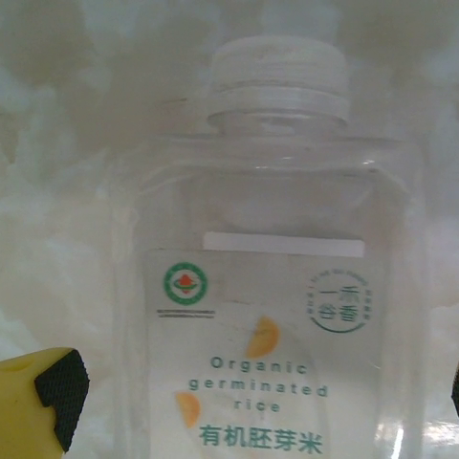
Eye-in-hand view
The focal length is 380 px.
shift to point the fingers at the white cap - left 0.001 metres, up 0.064 metres
the white cap approach depth from fingertips - 0.079 metres
